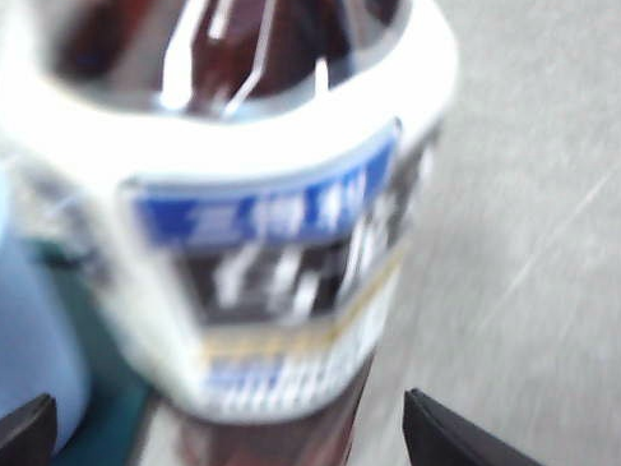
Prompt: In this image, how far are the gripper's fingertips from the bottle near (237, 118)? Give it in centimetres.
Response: 7.7 cm

